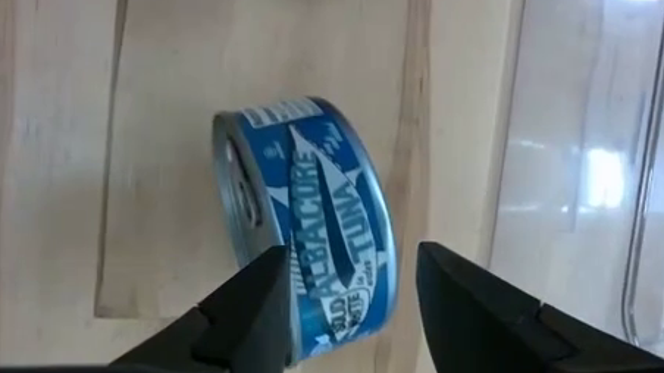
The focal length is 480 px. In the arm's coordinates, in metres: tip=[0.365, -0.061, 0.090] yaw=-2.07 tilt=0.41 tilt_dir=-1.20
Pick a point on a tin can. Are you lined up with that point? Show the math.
Tin can: pixel (296, 175)
Going straight down, the gripper lands at: (341, 257)
Offset right in the image ≈ -0.012 m
Offset up in the image ≈ 0.022 m
Image right, in the arm's axes = (cos(yaw), sin(yaw)) = (cos(-2.07), sin(-2.07)) = (-0.479, -0.878)
Image up, in the arm's axes = (-sin(yaw), cos(yaw)) = (0.878, -0.479)
Move = offset right · image right + offset up · image up = -0.012 · (-0.479, -0.878) + 0.022 · (0.878, -0.479) = (0.025, 0.000) m
Goal = tip + move = (0.365, -0.061) + (0.025, 0.000) = (0.390, -0.061) m
Distance to move = √(0.025² + 0.000²) = 0.025 m
Lined up (within 0.02 m)? 0.025 ≥ 0.02, so no
